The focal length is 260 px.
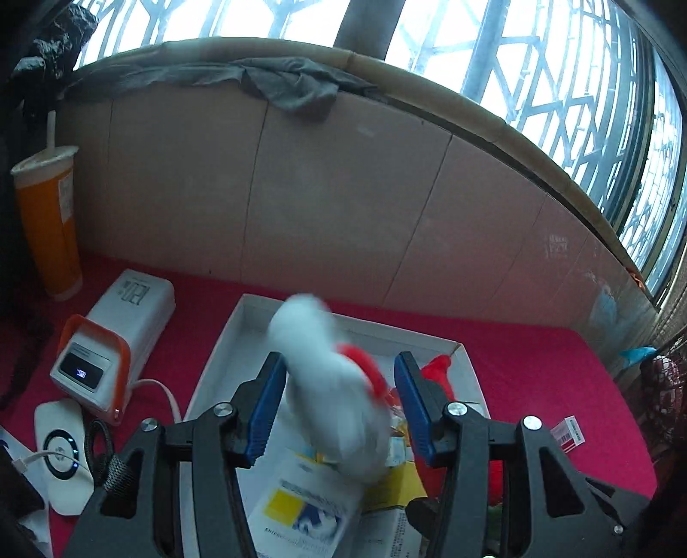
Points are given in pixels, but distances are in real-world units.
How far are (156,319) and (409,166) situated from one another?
0.294 m

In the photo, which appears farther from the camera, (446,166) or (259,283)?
(259,283)

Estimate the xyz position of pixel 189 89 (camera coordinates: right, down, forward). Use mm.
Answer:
(-148, -195, 171)

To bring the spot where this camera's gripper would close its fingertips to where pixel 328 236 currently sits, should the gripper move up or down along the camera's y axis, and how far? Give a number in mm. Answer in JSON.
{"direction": "up", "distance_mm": 94}

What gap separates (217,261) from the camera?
292 mm

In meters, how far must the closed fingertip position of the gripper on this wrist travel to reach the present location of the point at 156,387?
0.167

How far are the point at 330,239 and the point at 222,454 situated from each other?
262 mm

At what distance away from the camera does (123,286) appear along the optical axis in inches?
7.51

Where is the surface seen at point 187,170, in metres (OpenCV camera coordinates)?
(-0.160, -0.124, 0.223)

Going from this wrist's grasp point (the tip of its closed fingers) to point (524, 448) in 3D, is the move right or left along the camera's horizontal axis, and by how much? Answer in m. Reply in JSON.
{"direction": "right", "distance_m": 0.052}

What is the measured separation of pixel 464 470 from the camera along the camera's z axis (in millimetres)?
48

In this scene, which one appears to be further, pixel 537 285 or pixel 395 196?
pixel 537 285

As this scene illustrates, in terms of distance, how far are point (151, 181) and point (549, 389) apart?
2.049ft

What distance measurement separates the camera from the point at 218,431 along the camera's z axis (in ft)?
0.208

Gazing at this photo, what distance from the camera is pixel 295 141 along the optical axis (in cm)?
22.6

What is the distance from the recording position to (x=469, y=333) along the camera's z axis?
37.5 centimetres

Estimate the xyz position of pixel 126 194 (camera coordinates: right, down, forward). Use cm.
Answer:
(-25.1, -11.1, 21.9)

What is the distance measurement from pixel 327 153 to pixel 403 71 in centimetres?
13.5

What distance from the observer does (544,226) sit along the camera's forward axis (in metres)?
0.316

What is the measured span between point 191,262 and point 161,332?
0.347 feet

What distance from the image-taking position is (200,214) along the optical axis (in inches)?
10.02

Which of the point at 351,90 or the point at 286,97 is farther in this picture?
the point at 351,90

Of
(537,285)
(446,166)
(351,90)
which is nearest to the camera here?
(351,90)

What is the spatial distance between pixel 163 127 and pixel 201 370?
0.246 meters

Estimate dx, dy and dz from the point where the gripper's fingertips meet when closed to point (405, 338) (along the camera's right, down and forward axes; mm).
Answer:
(70, 18, 144)

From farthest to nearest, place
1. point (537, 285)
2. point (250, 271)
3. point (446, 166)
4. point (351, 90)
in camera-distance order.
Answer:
1. point (537, 285)
2. point (250, 271)
3. point (446, 166)
4. point (351, 90)

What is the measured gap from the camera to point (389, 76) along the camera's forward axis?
0.212 meters
